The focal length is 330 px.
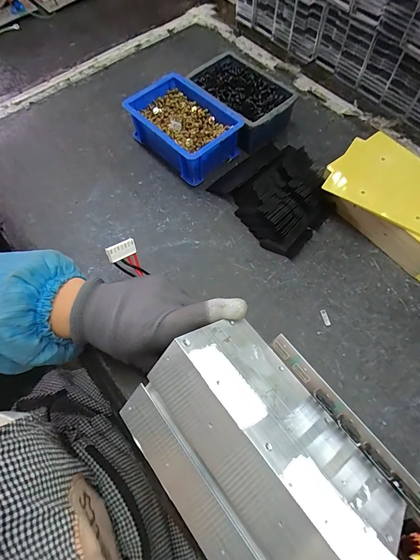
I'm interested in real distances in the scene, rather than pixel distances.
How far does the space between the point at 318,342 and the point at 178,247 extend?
0.198 meters

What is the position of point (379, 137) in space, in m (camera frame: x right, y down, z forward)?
(0.215, -0.181, 0.418)

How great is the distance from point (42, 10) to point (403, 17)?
0.605 metres

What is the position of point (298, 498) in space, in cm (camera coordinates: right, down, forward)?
(4.8, 11.7, 17.5)

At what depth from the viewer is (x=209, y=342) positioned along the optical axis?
0.227 metres

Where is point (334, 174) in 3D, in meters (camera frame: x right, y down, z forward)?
(0.145, -0.124, 0.385)

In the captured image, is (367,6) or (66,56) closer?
(367,6)

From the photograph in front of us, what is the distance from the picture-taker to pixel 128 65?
548 millimetres

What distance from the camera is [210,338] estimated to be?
23.0cm

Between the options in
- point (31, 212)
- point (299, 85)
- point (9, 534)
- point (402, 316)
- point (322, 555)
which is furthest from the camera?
point (299, 85)

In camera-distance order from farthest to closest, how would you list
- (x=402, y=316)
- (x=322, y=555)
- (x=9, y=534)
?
(x=402, y=316) > (x=322, y=555) > (x=9, y=534)

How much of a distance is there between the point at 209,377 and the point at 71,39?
0.670 meters

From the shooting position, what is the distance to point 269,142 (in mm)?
475

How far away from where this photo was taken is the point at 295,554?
308 millimetres

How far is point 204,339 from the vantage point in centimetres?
22.6

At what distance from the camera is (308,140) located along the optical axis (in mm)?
481

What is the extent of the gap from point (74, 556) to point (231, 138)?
437mm

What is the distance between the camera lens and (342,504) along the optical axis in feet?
0.614

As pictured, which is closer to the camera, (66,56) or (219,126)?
(219,126)

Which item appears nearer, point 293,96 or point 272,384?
point 272,384

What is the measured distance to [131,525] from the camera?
0.344 metres

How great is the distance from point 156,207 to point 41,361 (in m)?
0.232

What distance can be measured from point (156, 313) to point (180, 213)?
0.652 feet
